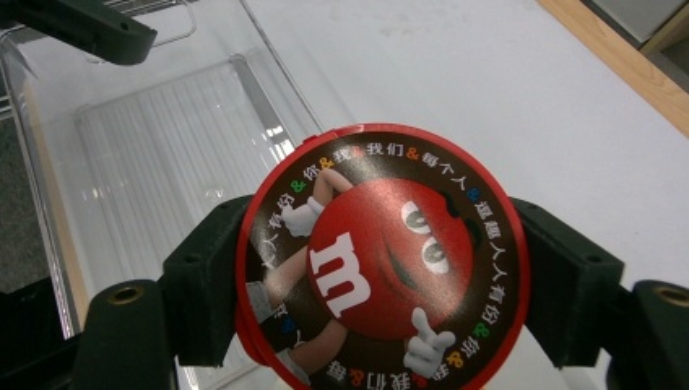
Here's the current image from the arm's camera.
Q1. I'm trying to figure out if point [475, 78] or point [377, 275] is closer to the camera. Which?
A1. point [377, 275]

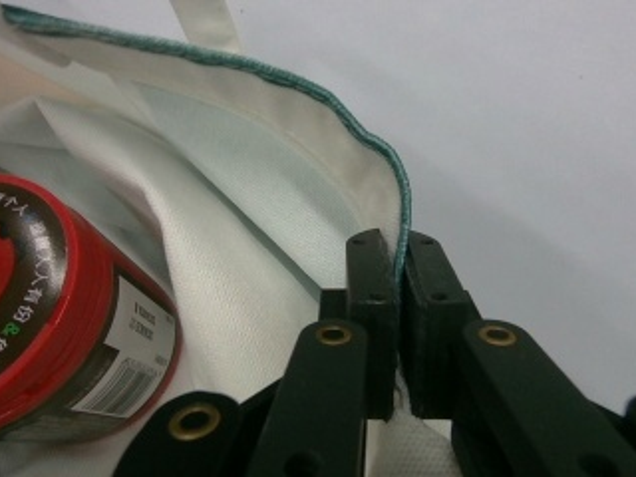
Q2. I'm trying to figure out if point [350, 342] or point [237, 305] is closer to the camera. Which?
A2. point [350, 342]

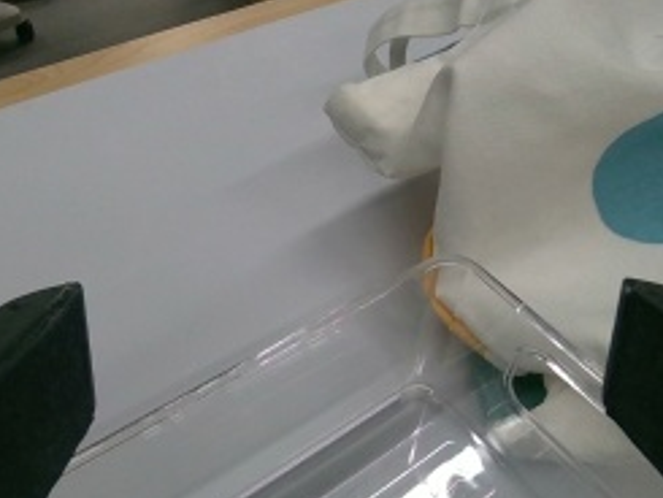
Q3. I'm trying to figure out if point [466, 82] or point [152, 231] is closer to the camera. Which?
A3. point [466, 82]

